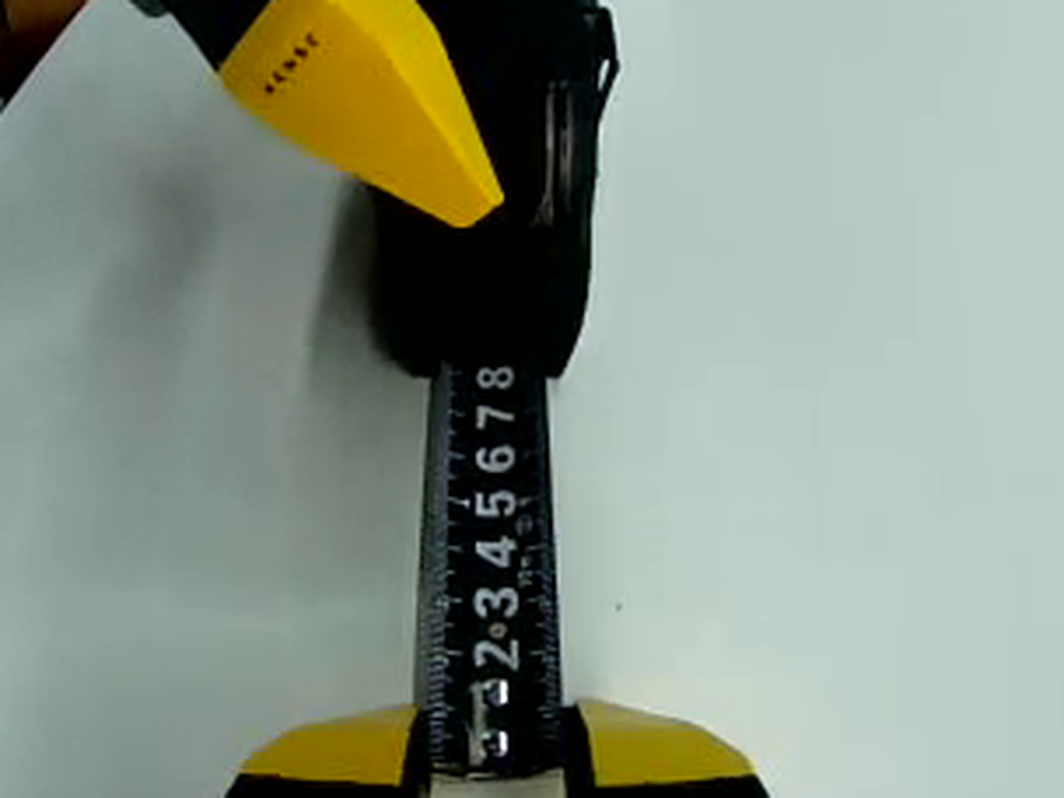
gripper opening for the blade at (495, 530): 22 millimeters.
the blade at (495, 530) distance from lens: 132 millimeters.
